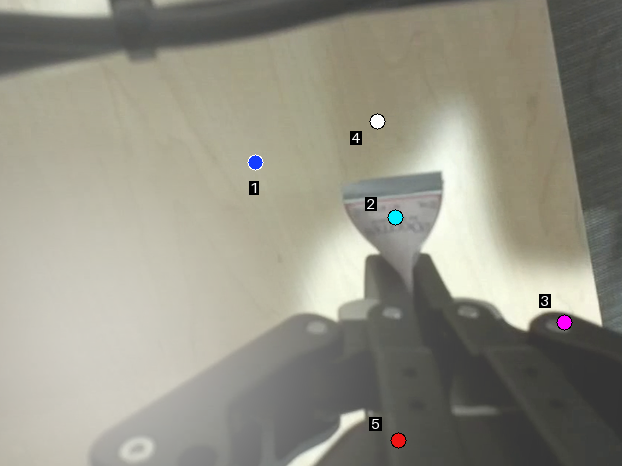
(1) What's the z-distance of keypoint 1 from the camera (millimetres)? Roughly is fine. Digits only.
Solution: 292
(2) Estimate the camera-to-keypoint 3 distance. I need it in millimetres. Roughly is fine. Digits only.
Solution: 123
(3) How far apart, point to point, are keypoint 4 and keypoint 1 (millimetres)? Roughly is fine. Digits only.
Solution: 71
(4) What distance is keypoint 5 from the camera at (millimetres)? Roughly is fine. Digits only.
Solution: 78
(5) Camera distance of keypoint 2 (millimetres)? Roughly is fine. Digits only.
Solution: 153
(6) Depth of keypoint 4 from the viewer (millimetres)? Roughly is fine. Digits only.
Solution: 299
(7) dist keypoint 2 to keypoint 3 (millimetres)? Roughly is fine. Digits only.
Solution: 52
